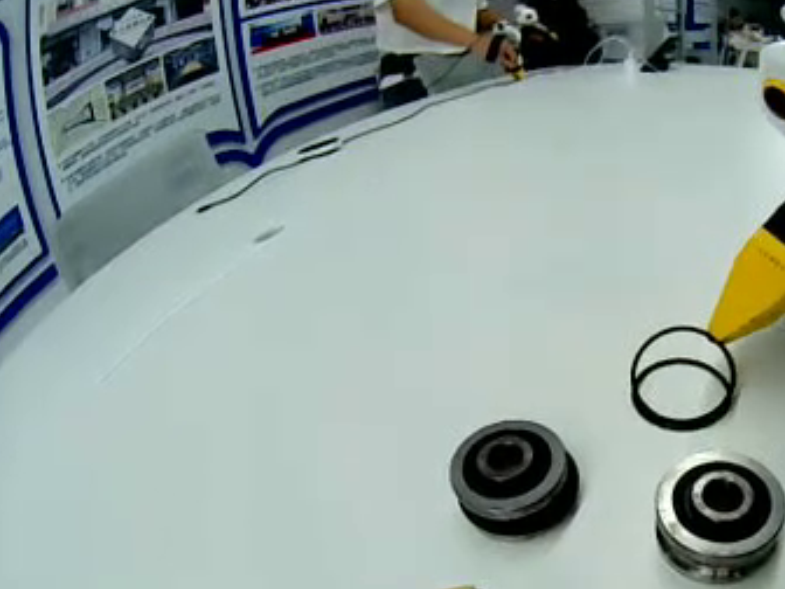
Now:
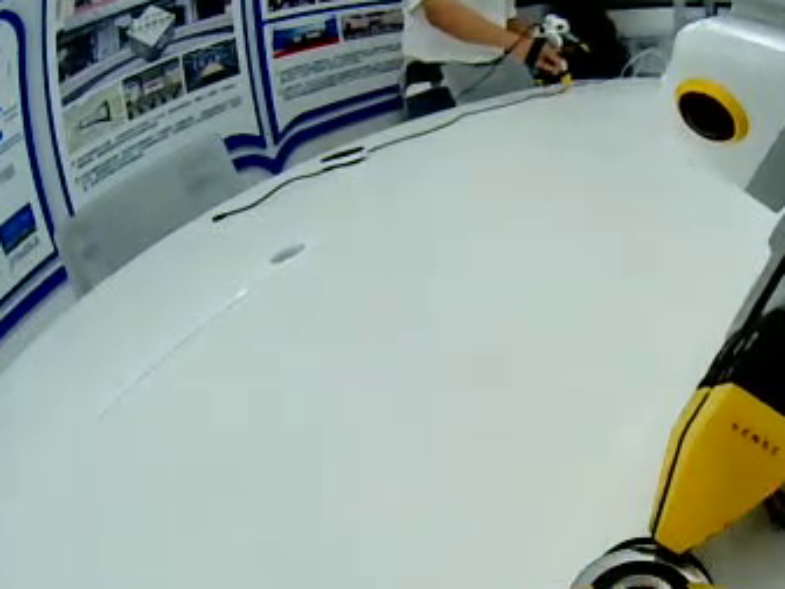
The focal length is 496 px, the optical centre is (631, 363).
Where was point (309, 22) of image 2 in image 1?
[286, 18]
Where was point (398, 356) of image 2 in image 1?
[360, 308]
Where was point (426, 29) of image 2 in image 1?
[394, 26]
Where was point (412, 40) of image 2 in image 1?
[384, 35]
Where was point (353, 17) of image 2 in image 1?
[329, 11]
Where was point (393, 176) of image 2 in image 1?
[365, 164]
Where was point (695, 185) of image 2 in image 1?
[633, 161]
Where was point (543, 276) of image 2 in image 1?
[485, 241]
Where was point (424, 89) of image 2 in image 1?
[397, 81]
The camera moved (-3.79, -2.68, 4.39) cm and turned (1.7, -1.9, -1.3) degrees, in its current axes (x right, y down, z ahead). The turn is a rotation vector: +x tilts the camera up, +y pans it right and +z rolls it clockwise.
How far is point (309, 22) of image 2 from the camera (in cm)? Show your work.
Match in image 1: (286, 18)
Lens distortion: too large to triangulate
Estimated depth ≈ 151.4 cm
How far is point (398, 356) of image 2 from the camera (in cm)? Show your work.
Match in image 1: (360, 308)
Lens distortion: too large to triangulate
Estimated depth ≈ 24.9 cm
